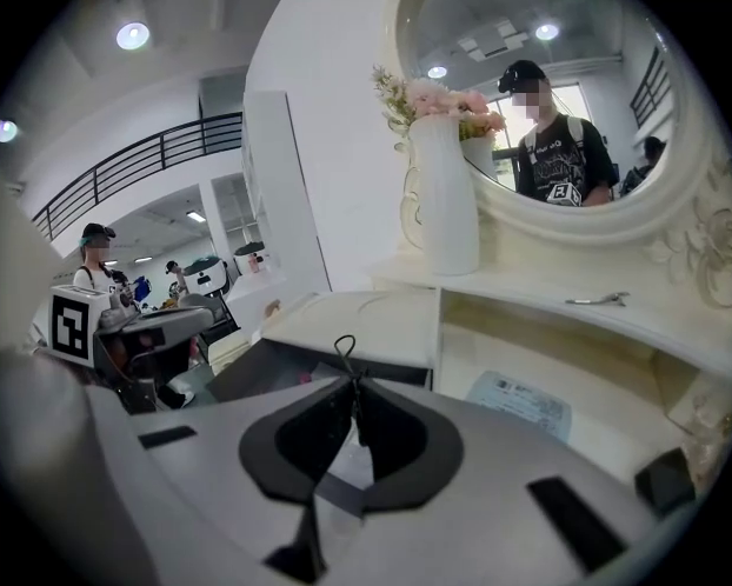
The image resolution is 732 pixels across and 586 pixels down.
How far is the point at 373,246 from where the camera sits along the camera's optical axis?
57.8 centimetres

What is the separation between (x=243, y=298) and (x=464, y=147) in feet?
3.55

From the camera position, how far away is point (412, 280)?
0.29 metres

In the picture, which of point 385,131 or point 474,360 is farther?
point 385,131

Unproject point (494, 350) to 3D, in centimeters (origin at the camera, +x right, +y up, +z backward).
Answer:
(18.4, -8.1, -21.6)

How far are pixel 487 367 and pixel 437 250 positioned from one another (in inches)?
7.23

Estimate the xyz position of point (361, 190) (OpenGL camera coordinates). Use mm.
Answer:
(-12, 319, -507)

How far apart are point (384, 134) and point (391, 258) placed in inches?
12.08

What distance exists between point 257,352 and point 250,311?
81.4cm

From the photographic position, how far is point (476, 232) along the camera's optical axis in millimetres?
240

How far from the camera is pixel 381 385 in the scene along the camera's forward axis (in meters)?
0.09

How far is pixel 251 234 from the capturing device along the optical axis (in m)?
2.79

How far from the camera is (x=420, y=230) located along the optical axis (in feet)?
1.21

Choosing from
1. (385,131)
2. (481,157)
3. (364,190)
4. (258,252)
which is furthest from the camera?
(258,252)

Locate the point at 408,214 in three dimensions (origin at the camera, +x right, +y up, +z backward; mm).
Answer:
(98, 179, -383)

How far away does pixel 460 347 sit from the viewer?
0.785ft

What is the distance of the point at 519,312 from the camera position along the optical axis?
0.853ft

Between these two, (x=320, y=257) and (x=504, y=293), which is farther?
(x=320, y=257)

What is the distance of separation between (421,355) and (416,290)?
0.14 m

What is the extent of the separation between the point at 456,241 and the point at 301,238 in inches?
35.52

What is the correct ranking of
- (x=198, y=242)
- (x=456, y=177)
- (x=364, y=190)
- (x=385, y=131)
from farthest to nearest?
(x=198, y=242)
(x=364, y=190)
(x=385, y=131)
(x=456, y=177)

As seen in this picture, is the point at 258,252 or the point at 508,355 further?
the point at 258,252

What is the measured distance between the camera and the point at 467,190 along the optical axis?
219 mm
